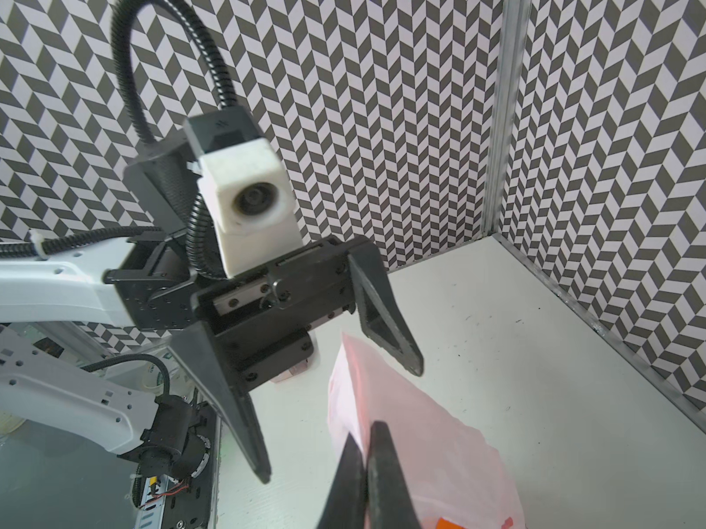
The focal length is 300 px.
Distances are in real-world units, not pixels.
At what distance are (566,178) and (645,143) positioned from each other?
0.425 ft

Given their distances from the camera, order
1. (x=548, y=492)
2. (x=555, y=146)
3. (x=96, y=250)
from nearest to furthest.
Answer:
(x=96, y=250), (x=548, y=492), (x=555, y=146)

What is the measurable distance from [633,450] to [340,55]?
70.8 cm

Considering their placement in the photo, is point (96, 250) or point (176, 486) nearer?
point (96, 250)

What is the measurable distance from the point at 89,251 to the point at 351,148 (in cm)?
45.8

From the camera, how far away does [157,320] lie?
0.238m

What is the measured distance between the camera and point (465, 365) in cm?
53.6

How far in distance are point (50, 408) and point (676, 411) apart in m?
0.818

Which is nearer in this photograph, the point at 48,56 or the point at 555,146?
the point at 48,56

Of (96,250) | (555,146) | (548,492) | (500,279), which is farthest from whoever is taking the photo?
(500,279)

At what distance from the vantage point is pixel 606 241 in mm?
488

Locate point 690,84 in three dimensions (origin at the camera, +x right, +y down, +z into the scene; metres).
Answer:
(0.385, -0.195, 0.342)

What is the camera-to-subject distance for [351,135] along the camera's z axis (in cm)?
58.2

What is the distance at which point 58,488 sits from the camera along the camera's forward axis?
1.685 ft

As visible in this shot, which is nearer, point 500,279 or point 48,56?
point 48,56

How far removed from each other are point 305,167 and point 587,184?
1.621 ft

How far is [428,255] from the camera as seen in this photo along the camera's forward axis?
819mm

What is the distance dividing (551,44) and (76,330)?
105.8 cm

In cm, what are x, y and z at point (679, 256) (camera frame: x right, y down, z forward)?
(43.8, -1.1, 39.3)

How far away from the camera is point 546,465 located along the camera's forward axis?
15.86 inches

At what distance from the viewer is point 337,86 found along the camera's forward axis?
52.9cm

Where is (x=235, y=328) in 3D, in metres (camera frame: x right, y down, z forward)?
(-0.069, 0.036, 0.173)

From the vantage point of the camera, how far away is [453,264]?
0.729 m
